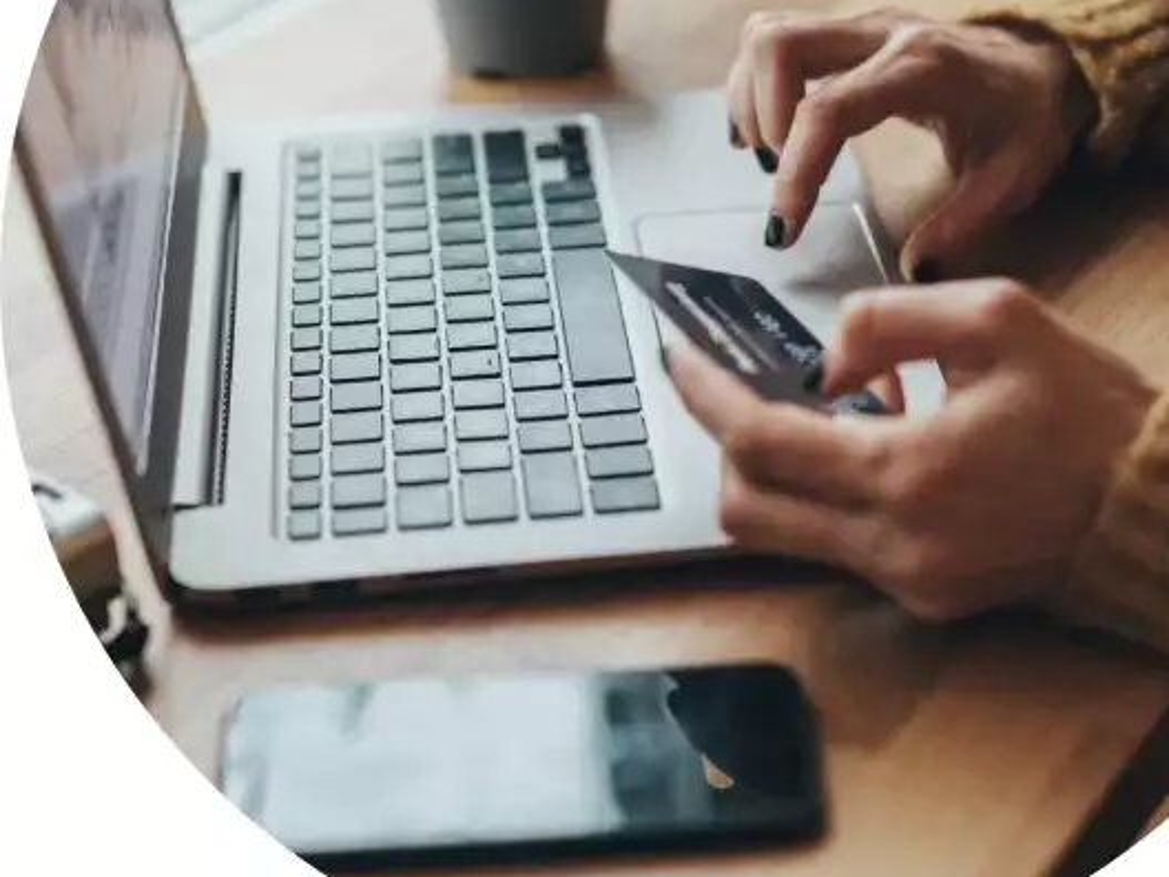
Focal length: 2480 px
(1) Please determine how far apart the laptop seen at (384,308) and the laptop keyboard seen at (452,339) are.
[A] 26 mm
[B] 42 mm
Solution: [A] 26 mm
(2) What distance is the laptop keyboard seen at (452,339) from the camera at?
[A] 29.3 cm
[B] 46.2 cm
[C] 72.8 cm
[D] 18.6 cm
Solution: [C] 72.8 cm
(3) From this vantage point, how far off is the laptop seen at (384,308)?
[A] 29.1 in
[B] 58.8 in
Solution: [A] 29.1 in
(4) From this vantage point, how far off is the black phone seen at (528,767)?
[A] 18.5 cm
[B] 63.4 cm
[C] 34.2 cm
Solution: [B] 63.4 cm
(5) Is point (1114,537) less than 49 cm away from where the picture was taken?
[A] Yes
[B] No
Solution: [B] No
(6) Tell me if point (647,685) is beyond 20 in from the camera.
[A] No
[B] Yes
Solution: [B] Yes
